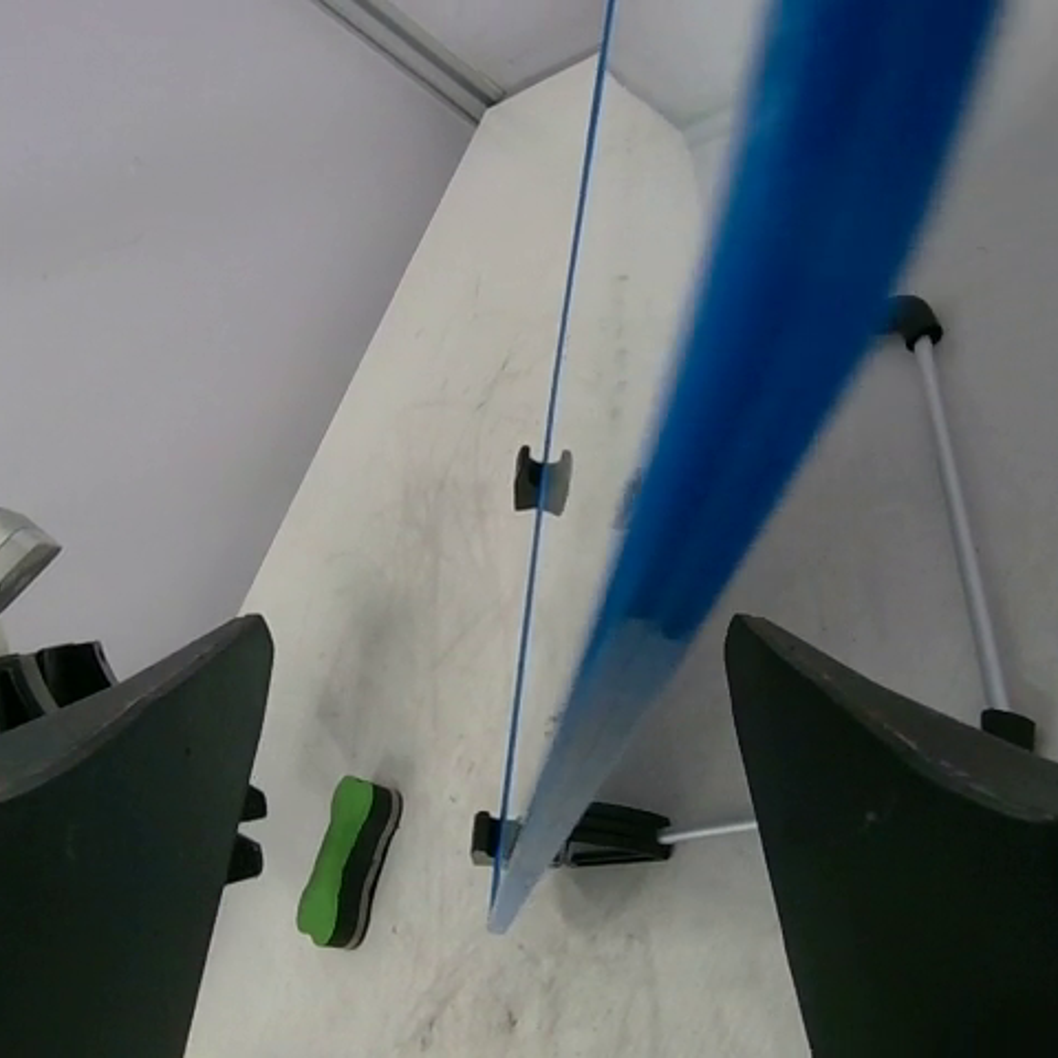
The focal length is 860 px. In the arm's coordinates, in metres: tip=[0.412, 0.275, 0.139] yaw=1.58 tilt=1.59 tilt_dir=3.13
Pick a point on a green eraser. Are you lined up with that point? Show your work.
Green eraser: pixel (364, 810)
Spot straight below the gripper: (905, 826)
Gap right in the image ~ -0.235 m
Gap up in the image ~ 0.079 m
Image right, in the arm's axes = (cos(yaw), sin(yaw)) = (cos(1.58), sin(1.58)) = (-0.009, 1.000)
Image up, in the arm's axes = (-sin(yaw), cos(yaw)) = (-1.000, -0.009)
Move = gap right * image right + gap up * image up = -0.235 * (-0.009, 1.000) + 0.079 * (-1.000, -0.009) = (-0.077, -0.236) m
Target = tip + move = (0.412, 0.275) + (-0.077, -0.236) = (0.335, 0.039) m
Distance to move = sqrt((-0.077)**2 + (-0.236)**2) = 0.248 m
Lined up (within 0.02 m)? 0.248 >= 0.02, so no
